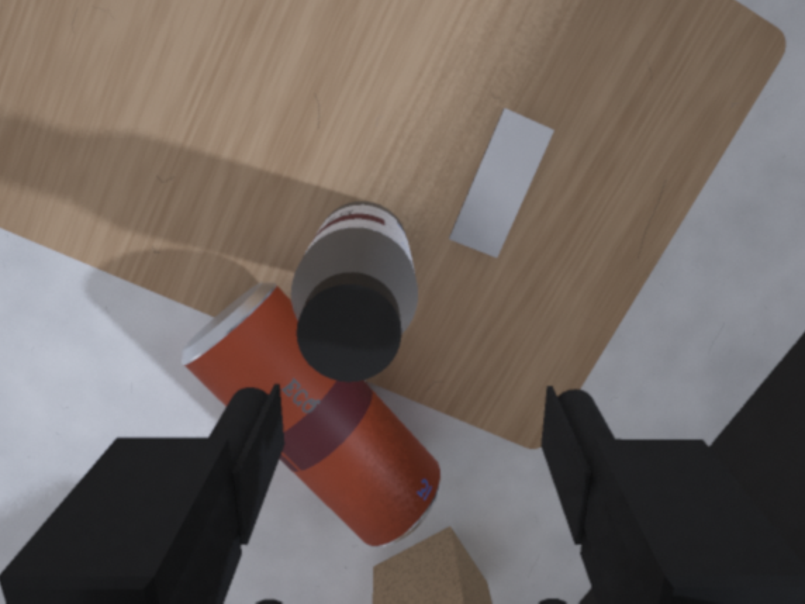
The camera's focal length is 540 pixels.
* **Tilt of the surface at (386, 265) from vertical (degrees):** 21 degrees
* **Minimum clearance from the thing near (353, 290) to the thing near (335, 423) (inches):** 0.7 in
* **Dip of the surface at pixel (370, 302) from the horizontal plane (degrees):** 0 degrees
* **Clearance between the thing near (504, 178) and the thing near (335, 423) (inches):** 3.0 in
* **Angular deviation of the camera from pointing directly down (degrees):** 19 degrees
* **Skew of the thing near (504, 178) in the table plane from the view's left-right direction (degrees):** 68 degrees
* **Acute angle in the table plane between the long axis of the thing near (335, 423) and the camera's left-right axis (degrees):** 52 degrees
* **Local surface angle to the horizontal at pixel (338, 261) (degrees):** 69 degrees
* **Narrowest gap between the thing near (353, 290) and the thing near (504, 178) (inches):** 0.8 in
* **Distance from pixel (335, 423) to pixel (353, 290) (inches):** 4.3 in
